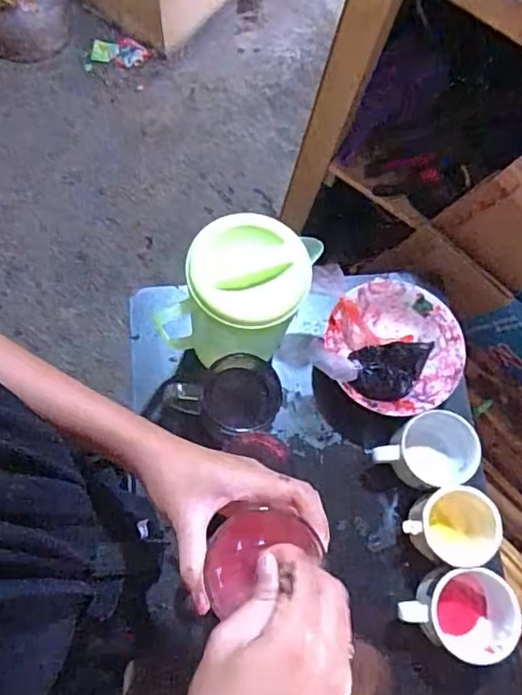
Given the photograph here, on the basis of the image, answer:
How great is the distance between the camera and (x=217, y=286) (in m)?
0.50

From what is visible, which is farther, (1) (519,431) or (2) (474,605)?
(1) (519,431)

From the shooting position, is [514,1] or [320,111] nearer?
[514,1]

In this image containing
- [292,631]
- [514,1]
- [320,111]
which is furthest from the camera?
[320,111]

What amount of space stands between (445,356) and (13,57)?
4.811 feet

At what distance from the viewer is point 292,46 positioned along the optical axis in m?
1.63

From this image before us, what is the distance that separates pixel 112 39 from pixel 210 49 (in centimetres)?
26.6

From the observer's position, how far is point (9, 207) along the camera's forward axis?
1434mm

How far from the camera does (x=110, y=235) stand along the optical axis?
145.4 centimetres

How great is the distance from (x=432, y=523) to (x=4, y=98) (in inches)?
59.60

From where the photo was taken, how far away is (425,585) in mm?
596

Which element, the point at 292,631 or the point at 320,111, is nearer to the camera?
the point at 292,631

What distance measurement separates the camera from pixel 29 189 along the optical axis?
1457 millimetres

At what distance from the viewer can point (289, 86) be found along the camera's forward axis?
160.2cm

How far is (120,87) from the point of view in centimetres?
159.8

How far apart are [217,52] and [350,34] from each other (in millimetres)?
1118

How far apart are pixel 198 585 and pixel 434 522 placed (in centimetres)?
38.0

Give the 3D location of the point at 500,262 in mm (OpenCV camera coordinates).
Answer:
(283, -102, 712)

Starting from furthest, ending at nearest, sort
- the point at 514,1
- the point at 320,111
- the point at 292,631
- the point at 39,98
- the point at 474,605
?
the point at 39,98 → the point at 320,111 → the point at 474,605 → the point at 514,1 → the point at 292,631

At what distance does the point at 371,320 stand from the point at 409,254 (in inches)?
6.32

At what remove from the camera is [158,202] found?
1497mm

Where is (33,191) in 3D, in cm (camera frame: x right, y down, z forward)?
(-58.8, -40.0, 145.6)

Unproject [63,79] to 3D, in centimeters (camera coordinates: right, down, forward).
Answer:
(-55.1, -74.2, 158.6)
